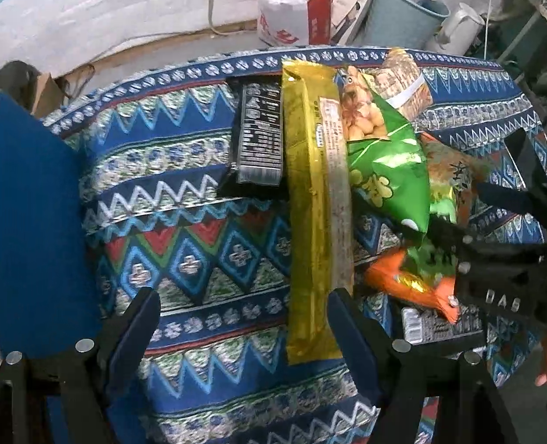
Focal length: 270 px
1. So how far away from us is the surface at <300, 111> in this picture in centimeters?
Roughly 17.6 cm
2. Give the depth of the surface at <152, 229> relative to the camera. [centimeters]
Roughly 17.7 cm
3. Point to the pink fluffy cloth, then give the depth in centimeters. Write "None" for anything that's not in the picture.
None
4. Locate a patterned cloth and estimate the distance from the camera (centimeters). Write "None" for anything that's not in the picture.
<200, 257>, 18.4 cm
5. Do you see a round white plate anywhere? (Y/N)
N
